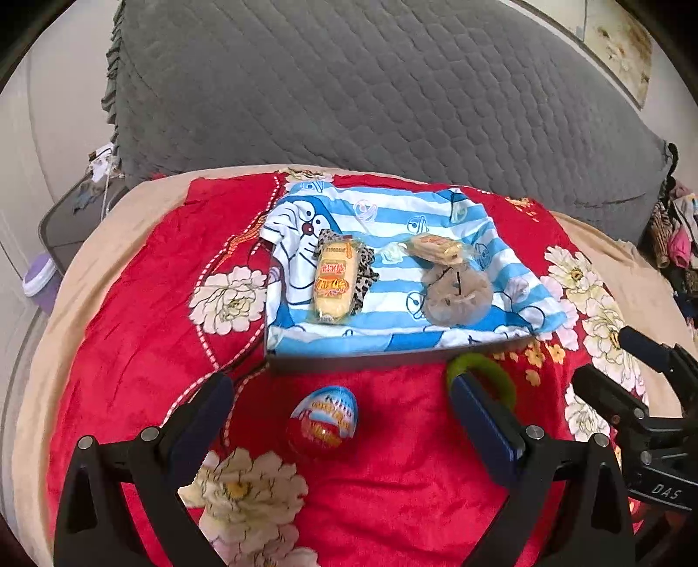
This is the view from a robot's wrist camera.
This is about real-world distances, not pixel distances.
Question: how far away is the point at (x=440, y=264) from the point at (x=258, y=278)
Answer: Roughly 8 inches

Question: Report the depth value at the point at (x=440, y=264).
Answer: Roughly 12 inches

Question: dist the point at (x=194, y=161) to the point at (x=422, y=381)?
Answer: Roughly 25 inches

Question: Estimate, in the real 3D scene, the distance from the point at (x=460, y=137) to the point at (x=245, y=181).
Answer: Roughly 19 inches

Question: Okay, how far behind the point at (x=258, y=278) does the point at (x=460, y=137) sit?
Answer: Roughly 8 inches

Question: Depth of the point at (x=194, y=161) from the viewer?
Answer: Roughly 20 inches

